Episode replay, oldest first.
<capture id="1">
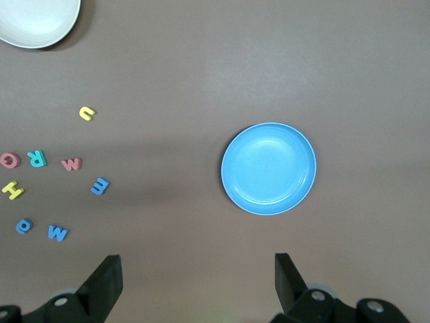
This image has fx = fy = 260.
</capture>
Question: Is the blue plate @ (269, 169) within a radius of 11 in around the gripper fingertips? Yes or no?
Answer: No

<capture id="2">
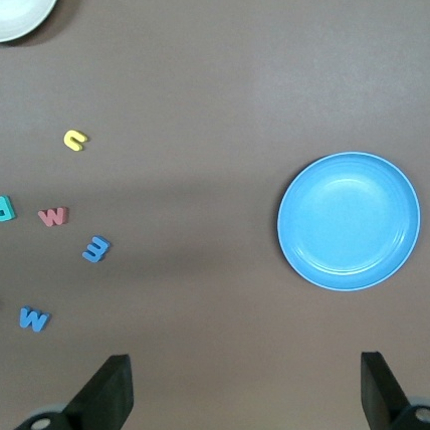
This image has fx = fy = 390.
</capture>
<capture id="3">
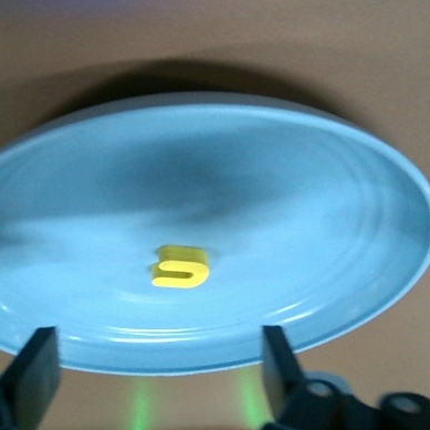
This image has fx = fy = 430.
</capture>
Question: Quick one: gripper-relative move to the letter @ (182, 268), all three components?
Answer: 0.3 in right, 0.8 in up, 1.0 in forward

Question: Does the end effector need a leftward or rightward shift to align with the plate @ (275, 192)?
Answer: Right

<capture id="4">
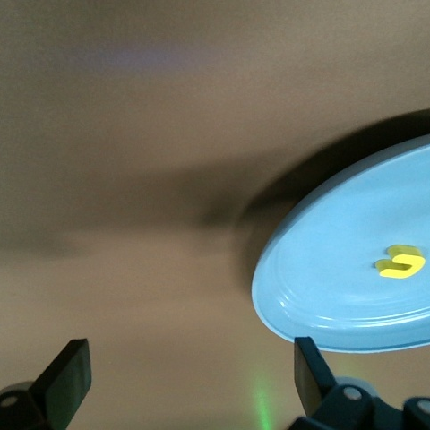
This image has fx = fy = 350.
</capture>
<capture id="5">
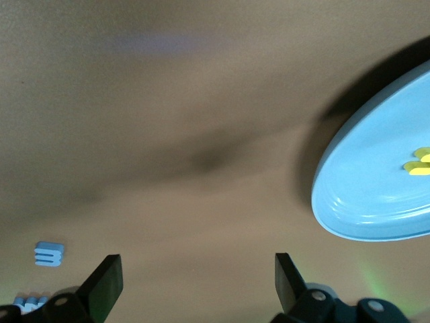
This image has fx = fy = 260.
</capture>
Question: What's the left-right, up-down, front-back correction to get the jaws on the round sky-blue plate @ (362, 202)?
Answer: 5.8 in right, 0.6 in up, 3.0 in forward

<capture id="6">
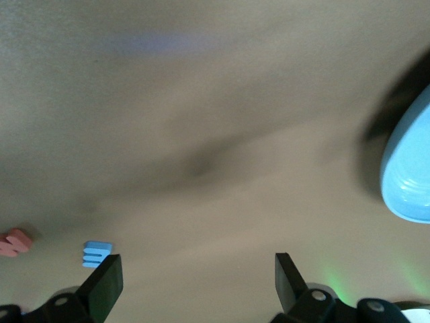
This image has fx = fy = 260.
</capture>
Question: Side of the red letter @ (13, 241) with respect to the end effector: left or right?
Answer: Left

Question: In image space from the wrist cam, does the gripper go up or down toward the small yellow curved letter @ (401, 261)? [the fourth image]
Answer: Up

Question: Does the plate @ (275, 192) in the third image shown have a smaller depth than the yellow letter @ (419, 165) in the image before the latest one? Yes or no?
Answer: Yes

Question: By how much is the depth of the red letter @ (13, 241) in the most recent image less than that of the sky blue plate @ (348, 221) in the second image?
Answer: 13.1 in

